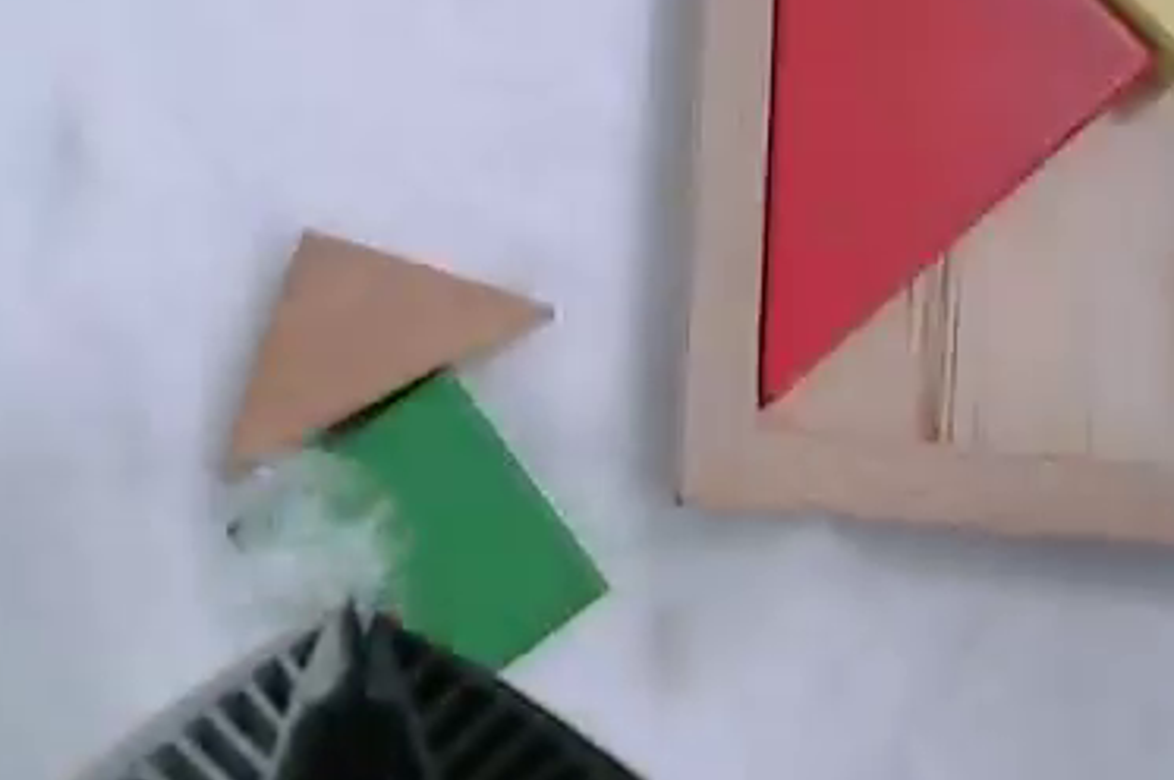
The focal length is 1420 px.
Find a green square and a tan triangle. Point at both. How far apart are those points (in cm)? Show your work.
Green square: pixel (461, 520), depth: about 17.4 cm
Tan triangle: pixel (366, 328), depth: about 17.9 cm
Gap across the image: about 2.7 cm
Depth gap = 17.9 - 17.4 = 0.5 cm
Total distance = sqrt(gap across the image^2 + depth gap^2) = sqrt(2.7^2 + 0.5^2) = 2.7 cm
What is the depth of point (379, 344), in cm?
17.8
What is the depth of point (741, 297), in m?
0.176
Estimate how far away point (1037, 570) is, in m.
0.178
